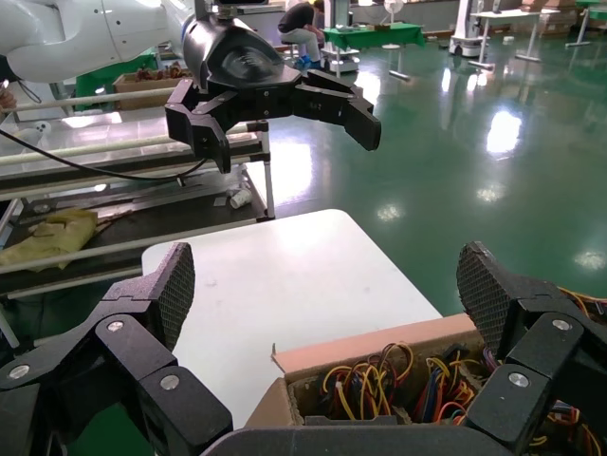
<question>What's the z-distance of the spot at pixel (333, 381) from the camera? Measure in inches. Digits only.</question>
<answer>15.4</answer>
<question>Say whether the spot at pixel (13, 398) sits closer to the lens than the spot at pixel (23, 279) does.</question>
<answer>Yes</answer>
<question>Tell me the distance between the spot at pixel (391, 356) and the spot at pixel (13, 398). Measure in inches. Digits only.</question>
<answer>14.1</answer>
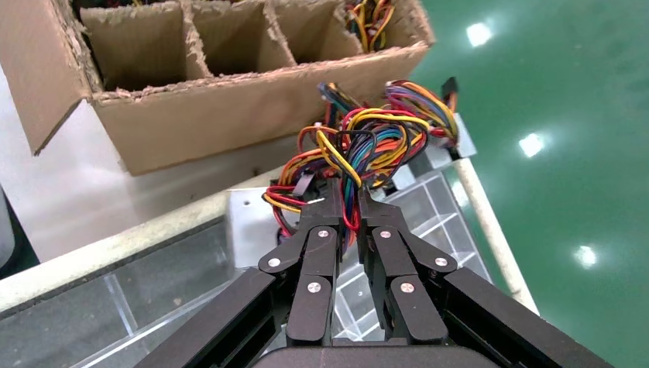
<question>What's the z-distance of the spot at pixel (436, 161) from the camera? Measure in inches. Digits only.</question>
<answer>17.0</answer>
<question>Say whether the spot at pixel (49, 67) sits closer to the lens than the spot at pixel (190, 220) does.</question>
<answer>Yes</answer>
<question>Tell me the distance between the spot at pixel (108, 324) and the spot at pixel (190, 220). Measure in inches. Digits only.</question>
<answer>6.1</answer>
